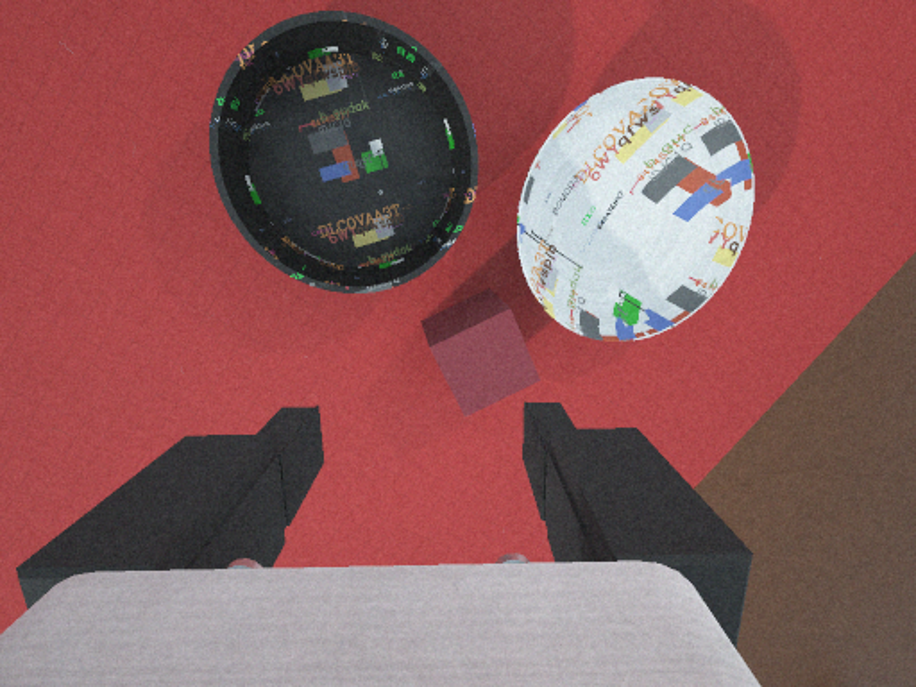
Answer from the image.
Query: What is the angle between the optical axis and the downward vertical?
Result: 22 degrees.
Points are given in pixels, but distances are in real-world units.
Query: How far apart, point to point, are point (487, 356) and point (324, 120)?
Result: 143 millimetres.
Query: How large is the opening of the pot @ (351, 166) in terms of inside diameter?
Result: 105 millimetres.
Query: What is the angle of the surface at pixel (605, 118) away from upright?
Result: 47 degrees.
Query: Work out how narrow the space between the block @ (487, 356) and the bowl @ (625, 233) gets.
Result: 15 millimetres.
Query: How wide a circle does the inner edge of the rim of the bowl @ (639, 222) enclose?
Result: 129 millimetres.
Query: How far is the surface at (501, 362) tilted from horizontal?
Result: 0 degrees.
